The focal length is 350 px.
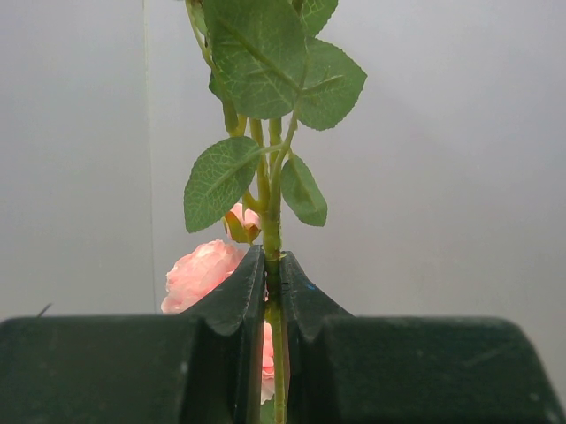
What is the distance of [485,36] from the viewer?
18.57 inches

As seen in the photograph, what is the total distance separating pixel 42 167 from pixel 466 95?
0.58 metres

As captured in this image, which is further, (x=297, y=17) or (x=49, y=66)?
(x=49, y=66)

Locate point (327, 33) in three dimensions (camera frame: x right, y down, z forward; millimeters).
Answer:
(78, -277, 523)

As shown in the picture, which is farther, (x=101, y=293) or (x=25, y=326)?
(x=101, y=293)

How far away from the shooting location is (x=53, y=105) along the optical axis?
17.41 inches

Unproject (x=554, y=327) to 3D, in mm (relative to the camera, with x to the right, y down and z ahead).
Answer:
(425, 171, 523)

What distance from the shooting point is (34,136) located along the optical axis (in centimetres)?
42.1

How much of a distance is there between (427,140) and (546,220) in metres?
0.20

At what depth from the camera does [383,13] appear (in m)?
0.50

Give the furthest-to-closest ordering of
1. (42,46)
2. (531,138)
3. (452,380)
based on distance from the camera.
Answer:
(531,138), (42,46), (452,380)

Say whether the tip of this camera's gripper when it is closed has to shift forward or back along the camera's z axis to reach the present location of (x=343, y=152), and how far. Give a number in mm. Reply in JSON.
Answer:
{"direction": "forward", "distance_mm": 399}

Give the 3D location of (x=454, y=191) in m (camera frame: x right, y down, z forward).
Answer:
(0.268, -0.036, 0.519)

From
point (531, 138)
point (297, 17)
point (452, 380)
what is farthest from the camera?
point (531, 138)

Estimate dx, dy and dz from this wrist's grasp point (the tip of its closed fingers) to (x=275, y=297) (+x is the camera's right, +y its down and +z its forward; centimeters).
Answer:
(0.1, 1.1, -2.5)

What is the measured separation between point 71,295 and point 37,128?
0.748 feet

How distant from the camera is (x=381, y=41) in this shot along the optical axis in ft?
1.67

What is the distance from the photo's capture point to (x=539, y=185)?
485 millimetres

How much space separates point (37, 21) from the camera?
0.42m

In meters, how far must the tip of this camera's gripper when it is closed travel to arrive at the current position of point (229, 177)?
0.06

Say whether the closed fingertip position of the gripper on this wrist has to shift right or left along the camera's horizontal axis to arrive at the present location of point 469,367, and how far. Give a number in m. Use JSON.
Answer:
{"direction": "right", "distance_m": 0.018}

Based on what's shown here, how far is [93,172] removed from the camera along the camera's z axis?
1.671ft

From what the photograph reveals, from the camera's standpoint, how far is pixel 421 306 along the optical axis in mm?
566

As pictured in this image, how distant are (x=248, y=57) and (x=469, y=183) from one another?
1.680 ft

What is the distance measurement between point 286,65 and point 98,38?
532 millimetres

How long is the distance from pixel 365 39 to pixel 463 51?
0.14 m

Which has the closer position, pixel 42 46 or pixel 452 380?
pixel 452 380
